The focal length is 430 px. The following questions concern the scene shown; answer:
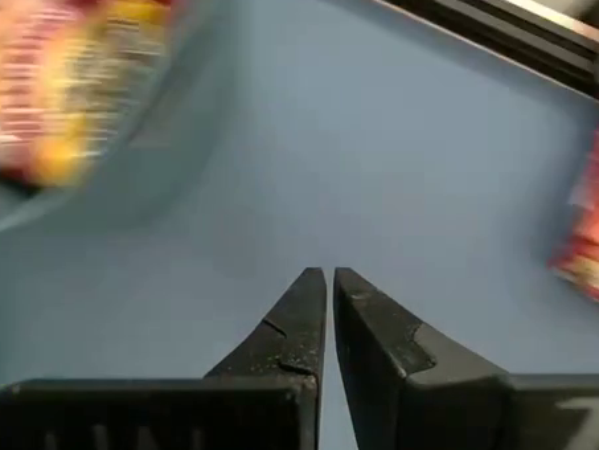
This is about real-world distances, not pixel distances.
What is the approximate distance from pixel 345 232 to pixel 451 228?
0.205ft

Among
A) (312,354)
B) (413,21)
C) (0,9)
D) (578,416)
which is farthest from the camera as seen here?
(413,21)

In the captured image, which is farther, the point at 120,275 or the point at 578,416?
the point at 120,275

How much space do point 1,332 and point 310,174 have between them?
20.6 cm

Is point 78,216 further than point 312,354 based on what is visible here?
Yes

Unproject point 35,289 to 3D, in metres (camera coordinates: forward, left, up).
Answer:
(0.255, 0.159, -0.038)

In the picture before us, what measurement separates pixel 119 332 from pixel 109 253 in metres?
0.047

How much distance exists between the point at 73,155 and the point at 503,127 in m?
0.247

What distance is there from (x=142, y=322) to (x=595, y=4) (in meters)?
0.336

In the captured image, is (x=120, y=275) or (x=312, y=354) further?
(x=120, y=275)

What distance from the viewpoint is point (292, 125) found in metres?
0.267

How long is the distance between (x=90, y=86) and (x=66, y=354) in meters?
0.153

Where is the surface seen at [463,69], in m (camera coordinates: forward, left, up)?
(0.270, -0.103, 0.098)

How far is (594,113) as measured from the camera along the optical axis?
0.866 ft

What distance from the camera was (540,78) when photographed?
268 mm

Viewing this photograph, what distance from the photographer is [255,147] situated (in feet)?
0.871

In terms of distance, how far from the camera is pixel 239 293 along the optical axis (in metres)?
0.253

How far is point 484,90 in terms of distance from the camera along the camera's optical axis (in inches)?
10.55

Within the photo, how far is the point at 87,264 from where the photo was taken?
0.257 meters

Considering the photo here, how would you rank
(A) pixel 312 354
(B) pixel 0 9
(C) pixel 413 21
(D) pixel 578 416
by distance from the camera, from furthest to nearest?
(C) pixel 413 21 → (B) pixel 0 9 → (A) pixel 312 354 → (D) pixel 578 416

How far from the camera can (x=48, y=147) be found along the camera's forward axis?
0.217m

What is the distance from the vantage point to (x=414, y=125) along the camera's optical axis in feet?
0.872

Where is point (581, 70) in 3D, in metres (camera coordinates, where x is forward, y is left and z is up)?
(0.257, -0.169, 0.093)
